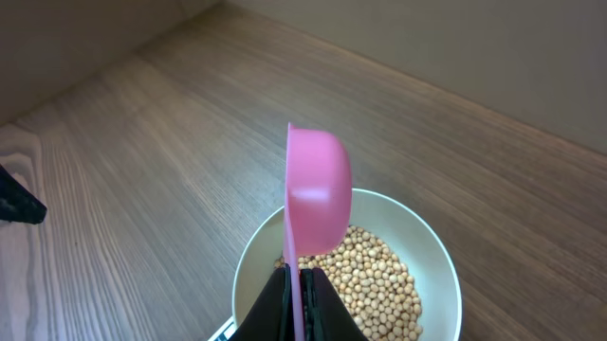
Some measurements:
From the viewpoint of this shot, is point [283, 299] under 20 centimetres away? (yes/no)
Yes
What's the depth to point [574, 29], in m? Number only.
0.302
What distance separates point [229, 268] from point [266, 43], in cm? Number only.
48.7
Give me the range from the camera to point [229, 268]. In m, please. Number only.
0.365
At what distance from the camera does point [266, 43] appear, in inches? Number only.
25.9
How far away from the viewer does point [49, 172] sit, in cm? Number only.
54.6
